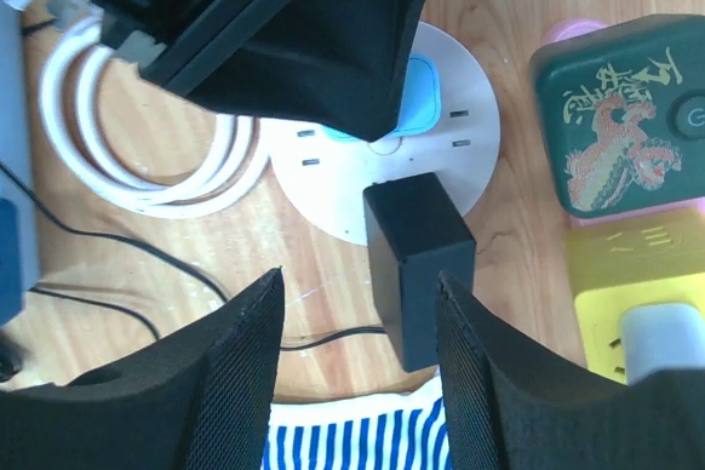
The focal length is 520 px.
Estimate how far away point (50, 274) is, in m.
0.276
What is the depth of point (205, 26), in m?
0.103
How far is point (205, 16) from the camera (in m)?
0.101
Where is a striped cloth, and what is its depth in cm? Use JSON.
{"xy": [354, 451], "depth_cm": 29.8}
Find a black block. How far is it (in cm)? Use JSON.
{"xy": [418, 234], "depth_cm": 18.7}
